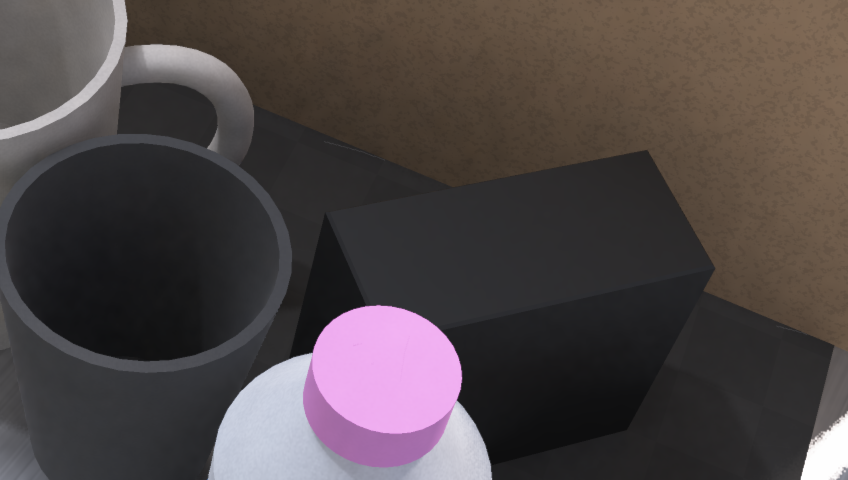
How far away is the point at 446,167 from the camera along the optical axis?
0.546 m

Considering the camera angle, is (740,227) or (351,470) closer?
(351,470)

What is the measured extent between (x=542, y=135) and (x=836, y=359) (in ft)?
0.376

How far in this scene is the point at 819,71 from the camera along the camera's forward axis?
18.44 inches

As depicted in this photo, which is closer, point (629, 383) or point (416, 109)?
point (629, 383)

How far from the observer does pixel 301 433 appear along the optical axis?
35.7 cm

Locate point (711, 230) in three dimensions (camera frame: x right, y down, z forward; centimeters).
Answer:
(8.5, -0.3, 52.5)

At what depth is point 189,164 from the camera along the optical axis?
43.5cm

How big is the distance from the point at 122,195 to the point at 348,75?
0.111 m

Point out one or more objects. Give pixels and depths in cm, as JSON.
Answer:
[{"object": "box", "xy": [527, 291], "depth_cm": 42.9}]

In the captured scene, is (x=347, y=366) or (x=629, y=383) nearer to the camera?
(x=347, y=366)

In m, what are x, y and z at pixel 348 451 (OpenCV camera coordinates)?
(-0.015, 0.042, 0.347)

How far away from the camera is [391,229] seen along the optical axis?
432mm

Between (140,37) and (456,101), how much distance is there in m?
0.104

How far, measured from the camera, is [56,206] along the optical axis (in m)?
0.432

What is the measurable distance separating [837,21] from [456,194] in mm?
108

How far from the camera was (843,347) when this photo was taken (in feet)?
1.779

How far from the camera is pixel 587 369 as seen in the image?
0.465m
